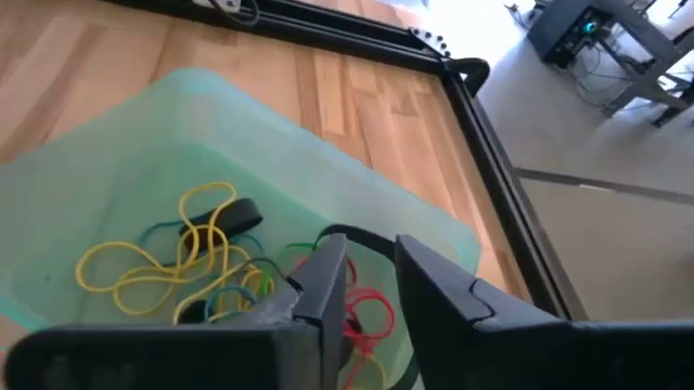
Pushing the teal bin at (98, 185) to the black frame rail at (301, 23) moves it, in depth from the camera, farther
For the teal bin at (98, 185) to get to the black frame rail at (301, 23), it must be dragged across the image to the right.
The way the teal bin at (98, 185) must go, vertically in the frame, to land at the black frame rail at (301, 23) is up.
